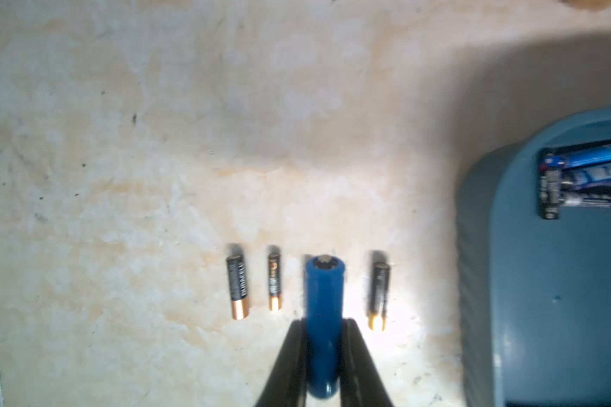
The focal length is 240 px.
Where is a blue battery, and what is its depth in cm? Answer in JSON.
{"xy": [325, 268], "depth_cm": 7.8}
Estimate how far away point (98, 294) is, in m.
0.217
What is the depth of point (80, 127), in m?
0.203
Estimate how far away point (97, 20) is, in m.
0.193
